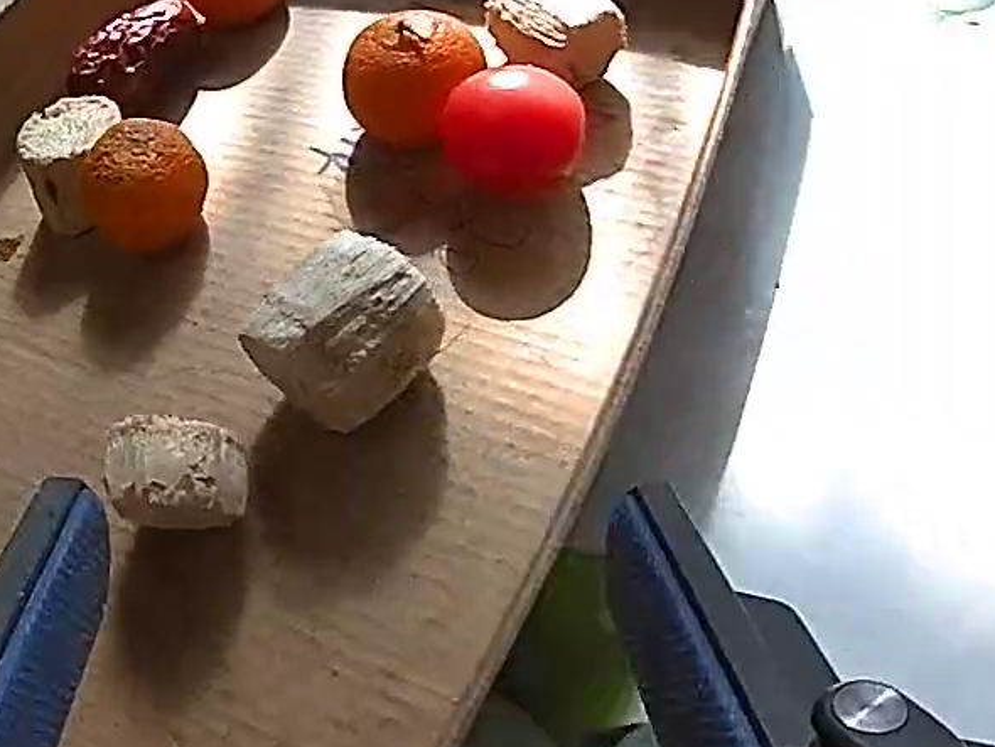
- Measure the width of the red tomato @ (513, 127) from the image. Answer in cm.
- 3 centimetres
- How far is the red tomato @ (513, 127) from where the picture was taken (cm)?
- 22 centimetres
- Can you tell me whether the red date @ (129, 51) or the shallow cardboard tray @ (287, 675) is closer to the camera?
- the shallow cardboard tray
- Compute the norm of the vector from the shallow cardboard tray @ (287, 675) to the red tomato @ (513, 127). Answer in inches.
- 5 inches
